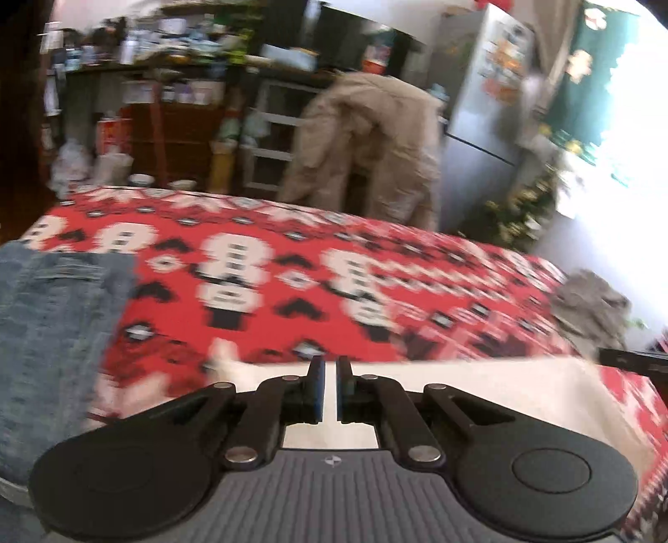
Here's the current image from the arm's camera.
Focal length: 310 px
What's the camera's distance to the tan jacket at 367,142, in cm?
96.4
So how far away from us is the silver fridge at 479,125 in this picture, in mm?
1312
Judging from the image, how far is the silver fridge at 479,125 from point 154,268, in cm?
163.1
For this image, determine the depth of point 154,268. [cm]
25.5
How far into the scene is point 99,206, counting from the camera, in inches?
12.2
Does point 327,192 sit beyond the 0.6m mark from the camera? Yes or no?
Yes
